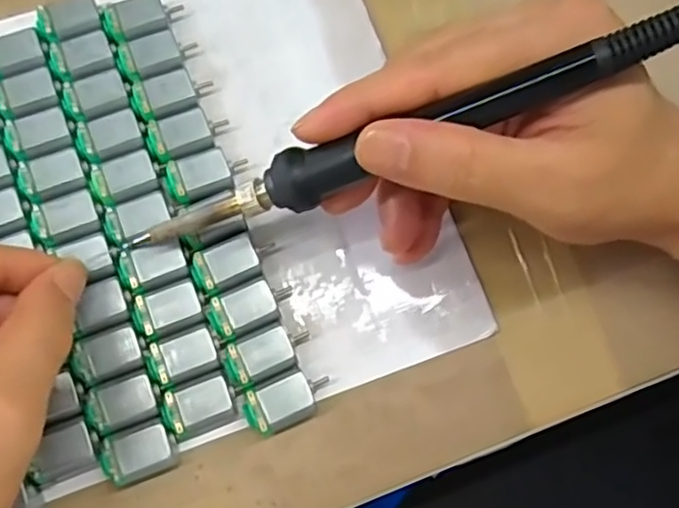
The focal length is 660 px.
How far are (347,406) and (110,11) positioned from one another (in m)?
0.20

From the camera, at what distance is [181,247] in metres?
0.26

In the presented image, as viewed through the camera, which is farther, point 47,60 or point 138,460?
point 47,60

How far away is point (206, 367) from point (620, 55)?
7.08 inches

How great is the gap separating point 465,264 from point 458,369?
0.04 m

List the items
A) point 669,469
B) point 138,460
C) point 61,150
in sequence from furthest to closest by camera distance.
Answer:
1. point 669,469
2. point 61,150
3. point 138,460

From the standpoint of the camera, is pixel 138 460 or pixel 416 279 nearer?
pixel 138 460

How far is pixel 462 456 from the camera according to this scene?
268 millimetres

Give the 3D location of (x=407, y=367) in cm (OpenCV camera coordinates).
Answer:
(2.8, 4.6, 26.9)

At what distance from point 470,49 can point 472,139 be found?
33mm

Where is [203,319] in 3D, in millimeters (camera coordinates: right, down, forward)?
(-54, 26, 260)

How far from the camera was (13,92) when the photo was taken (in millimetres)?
275

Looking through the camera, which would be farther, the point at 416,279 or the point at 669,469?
the point at 669,469

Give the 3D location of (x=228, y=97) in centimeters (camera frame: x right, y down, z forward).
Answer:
(-5.0, -7.1, 29.5)

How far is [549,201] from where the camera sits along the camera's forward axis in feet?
0.67

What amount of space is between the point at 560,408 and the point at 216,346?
0.14 meters

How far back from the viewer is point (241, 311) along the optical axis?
0.26m

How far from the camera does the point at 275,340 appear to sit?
256mm

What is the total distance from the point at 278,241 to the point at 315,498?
10.6 centimetres

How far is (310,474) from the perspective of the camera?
0.854 ft

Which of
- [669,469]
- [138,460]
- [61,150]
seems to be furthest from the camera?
[669,469]

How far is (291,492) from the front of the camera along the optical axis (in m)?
0.26

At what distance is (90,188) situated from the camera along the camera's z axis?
0.876 feet
